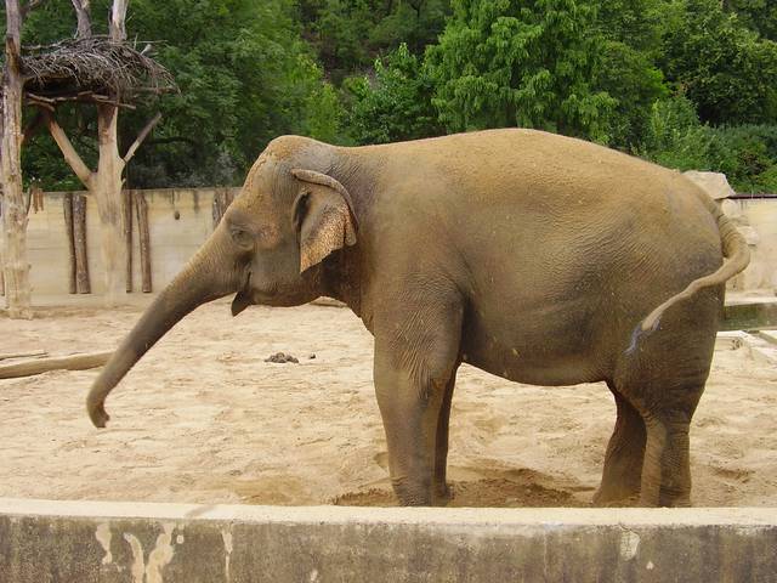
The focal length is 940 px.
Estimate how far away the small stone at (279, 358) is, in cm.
907.4
